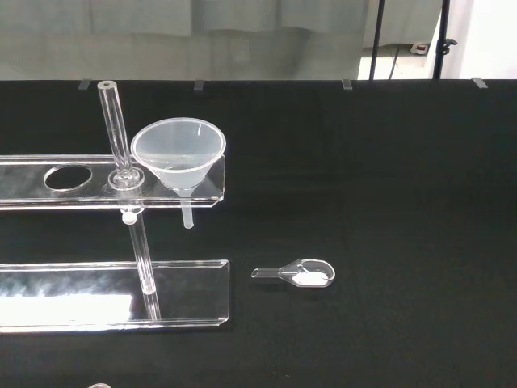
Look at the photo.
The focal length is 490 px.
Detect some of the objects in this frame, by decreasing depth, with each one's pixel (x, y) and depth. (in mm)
- clear glass scoop: [308, 272]; 632 mm
- clear acrylic rack: [141, 293]; 612 mm
- clear plastic funnel: [180, 153]; 508 mm

